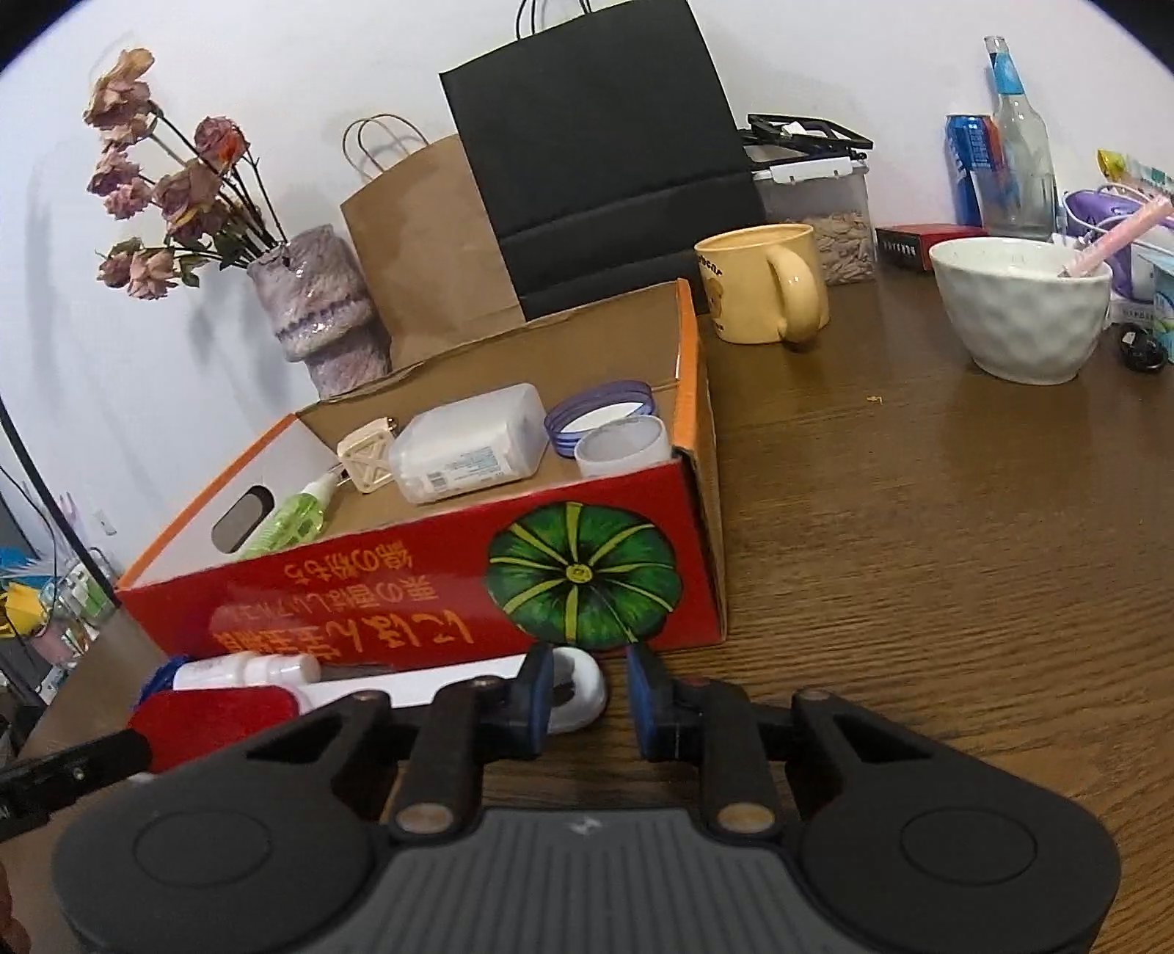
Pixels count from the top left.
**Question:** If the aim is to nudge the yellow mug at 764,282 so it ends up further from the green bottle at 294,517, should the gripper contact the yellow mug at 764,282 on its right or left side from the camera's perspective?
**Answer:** left

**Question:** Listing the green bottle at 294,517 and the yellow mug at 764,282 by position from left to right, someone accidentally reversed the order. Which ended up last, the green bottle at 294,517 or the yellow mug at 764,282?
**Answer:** the green bottle

